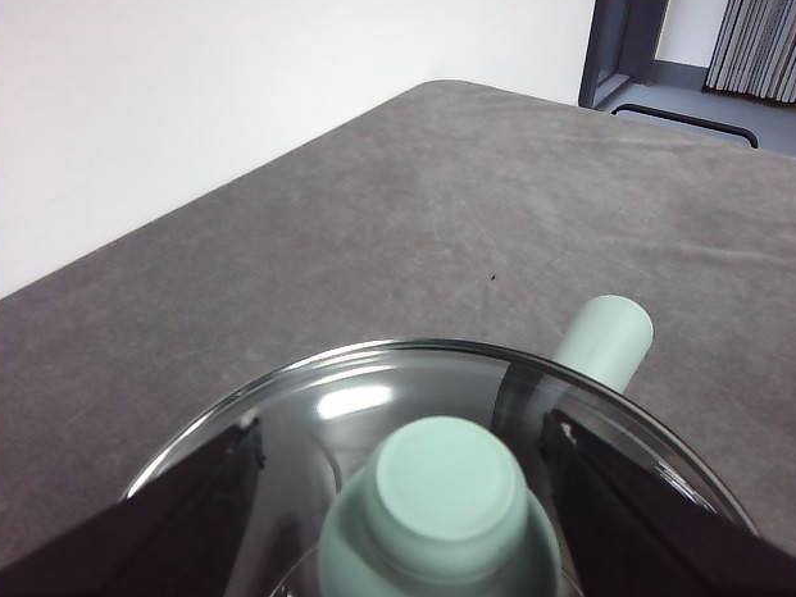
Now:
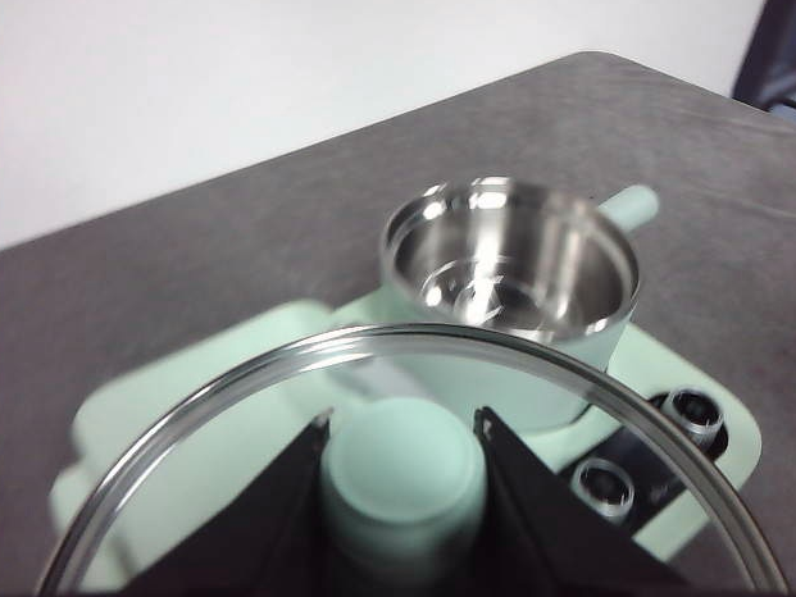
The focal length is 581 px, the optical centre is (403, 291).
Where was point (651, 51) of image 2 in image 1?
[499, 73]
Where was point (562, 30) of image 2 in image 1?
[398, 58]
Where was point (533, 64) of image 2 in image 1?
[372, 104]
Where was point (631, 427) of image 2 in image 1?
moved
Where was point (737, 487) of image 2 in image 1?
out of view
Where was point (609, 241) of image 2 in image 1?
hidden
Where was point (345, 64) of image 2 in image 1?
[90, 140]
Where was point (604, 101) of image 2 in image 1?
[469, 139]
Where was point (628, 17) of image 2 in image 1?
[469, 36]
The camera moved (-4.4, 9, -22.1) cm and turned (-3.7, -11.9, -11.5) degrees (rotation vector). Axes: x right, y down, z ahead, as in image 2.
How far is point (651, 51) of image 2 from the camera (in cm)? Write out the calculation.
Match in image 1: (499, 73)
Lens distortion: small
With the camera's turn undone = (499, 73) rotated by (3.7, 11.9, 11.5) degrees = (684, 51)
Shift in x = 684 - 651 = 33 px
Pixels from centre = 684 - 403 = 281 px
Depth = (focal length * move right - pixels from centre * move ahead) / shift = (581 * (-4.4) - 281 * (-22.1)) / 33 = (-2556.4 - (-6210.1)) / 33 = 3653.7 / 33 = 110.7 cm
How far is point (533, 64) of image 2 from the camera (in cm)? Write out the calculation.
Match in image 1: (372, 104)
Lens distortion: small
With the camera's turn undone = (372, 104) rotated by (3.7, 11.9, 11.5) degrees = (537, 68)
Shift in x = 537 - 533 = 4 px, too small to triangulate
Depth by eye: about 90.8 cm
